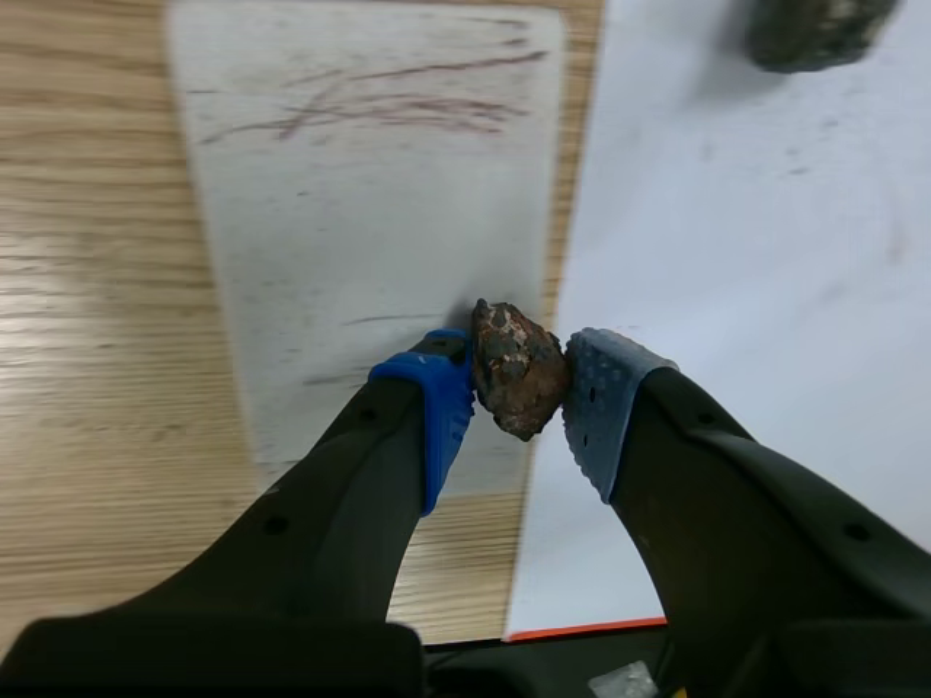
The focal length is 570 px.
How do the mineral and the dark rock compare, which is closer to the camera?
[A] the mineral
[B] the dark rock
B
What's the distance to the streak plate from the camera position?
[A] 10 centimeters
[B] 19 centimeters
A
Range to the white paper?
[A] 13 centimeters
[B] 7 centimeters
A
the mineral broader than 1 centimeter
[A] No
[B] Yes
B
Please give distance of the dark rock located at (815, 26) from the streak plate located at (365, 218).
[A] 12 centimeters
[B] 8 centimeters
B
